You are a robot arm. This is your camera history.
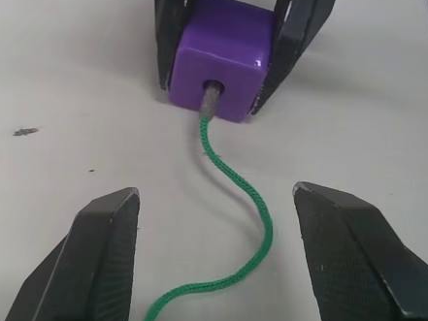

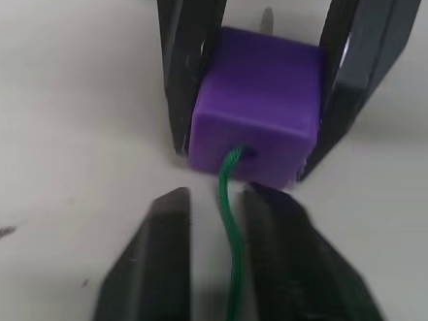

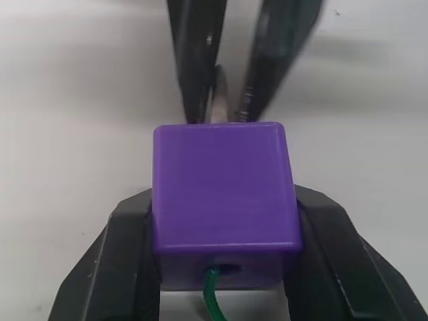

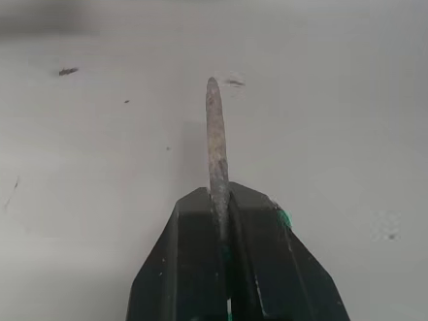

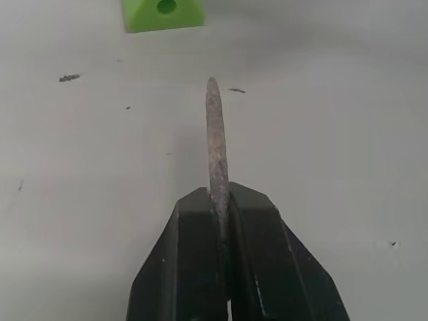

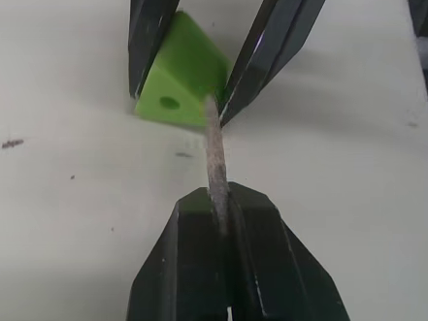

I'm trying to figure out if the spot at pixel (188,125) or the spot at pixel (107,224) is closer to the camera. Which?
The spot at pixel (107,224).
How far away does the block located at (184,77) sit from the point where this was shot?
0.128 m.
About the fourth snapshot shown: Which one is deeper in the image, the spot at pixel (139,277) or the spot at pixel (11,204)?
The spot at pixel (11,204).
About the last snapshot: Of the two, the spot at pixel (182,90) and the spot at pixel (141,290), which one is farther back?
The spot at pixel (182,90).
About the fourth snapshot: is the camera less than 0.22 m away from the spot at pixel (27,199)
Yes.
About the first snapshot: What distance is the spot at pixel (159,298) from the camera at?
0.103 m.
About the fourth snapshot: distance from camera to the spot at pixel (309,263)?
0.068 m.
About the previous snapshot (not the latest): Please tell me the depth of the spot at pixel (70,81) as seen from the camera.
0.152 m.
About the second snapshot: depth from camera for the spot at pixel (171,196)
0.088 m.
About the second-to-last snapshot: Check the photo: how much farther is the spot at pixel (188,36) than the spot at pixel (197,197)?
0.087 m.
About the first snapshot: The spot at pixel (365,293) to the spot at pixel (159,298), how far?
0.057 m.
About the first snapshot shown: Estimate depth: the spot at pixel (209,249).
0.115 m.
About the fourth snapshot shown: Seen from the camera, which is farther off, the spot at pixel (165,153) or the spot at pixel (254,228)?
The spot at pixel (165,153).
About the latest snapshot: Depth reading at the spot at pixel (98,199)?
0.125 m.
